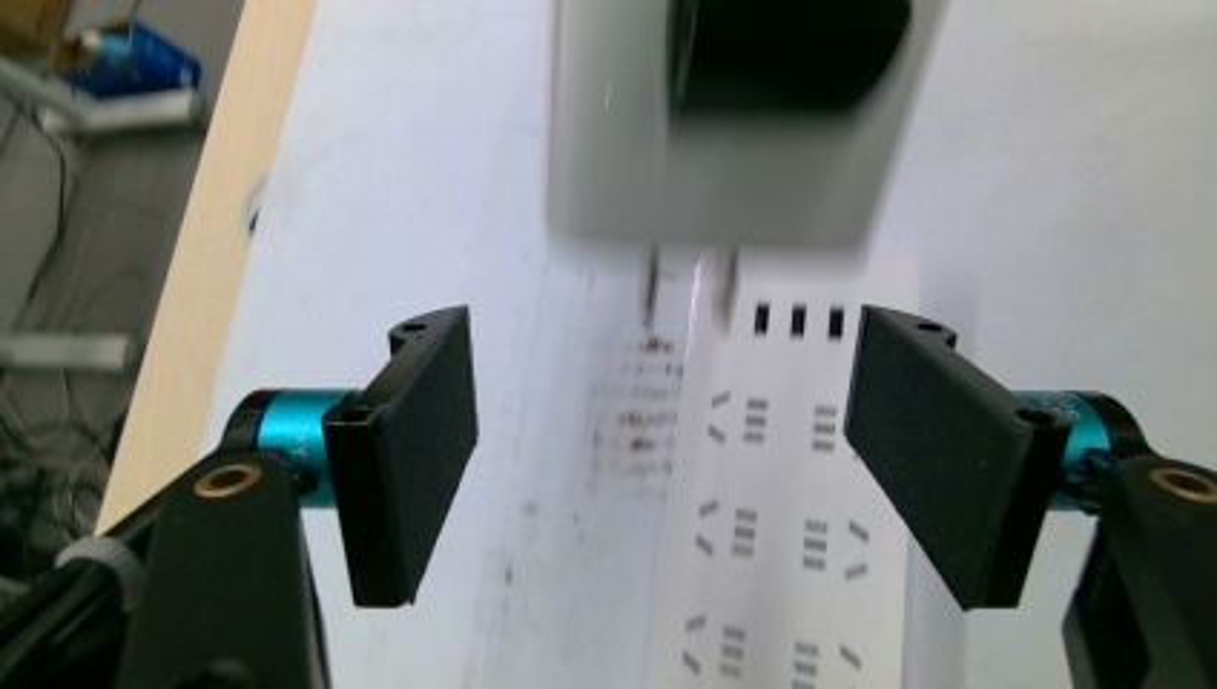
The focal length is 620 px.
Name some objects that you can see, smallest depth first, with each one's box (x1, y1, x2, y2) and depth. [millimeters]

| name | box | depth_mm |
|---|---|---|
| white power strip | [646, 253, 916, 689] | 219 |
| blue box | [60, 23, 201, 98] | 1518 |

